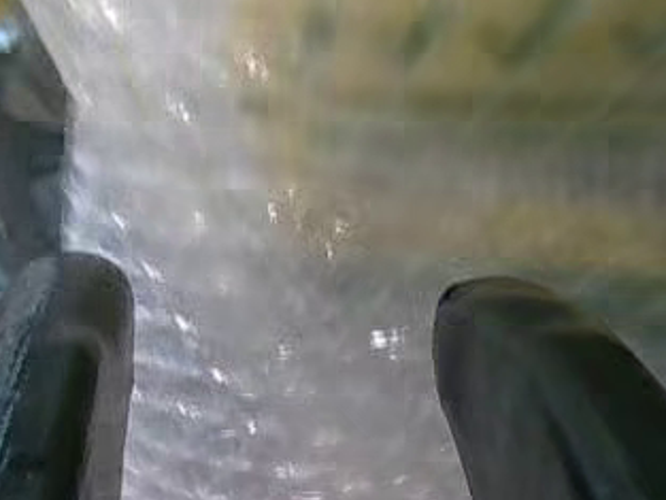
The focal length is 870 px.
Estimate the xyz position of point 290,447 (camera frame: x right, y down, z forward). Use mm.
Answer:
(-7, 32, 140)

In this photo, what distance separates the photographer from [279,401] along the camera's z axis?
13.8 cm

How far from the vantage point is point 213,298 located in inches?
5.27

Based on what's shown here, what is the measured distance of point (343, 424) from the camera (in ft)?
0.45

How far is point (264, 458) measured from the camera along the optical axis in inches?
5.56

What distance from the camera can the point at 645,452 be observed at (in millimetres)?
70

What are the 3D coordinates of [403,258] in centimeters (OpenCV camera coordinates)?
(0.9, 0.1, 12.2)

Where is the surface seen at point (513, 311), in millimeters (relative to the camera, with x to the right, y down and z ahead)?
(17, 6, 90)

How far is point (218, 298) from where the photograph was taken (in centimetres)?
13.4

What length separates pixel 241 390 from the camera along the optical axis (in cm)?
13.8

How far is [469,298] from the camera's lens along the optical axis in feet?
0.32

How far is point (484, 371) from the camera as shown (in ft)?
0.30
